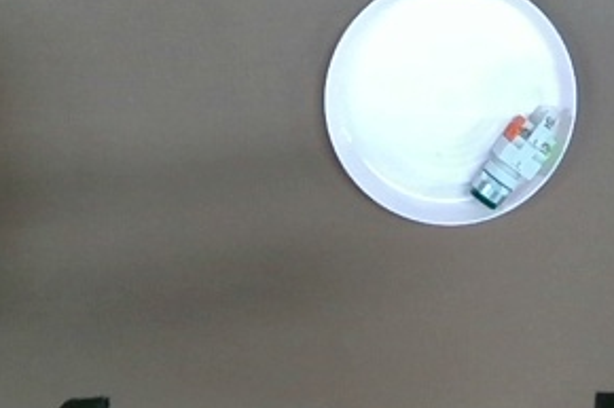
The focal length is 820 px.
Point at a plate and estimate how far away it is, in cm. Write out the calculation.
Location: (452, 56)
Opposite edges: (362, 188), (540, 10)
Span in pixels = √((540 − 362)² + (188 − 10)²) = 252 px
Real span ≈ 18.5 cm
Distance = focal length × real span ÷ span in pixels = 820 × 18.5 ÷ 252 = 60.2 cm
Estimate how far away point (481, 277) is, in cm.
63.2
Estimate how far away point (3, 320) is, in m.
0.63
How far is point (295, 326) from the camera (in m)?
0.63
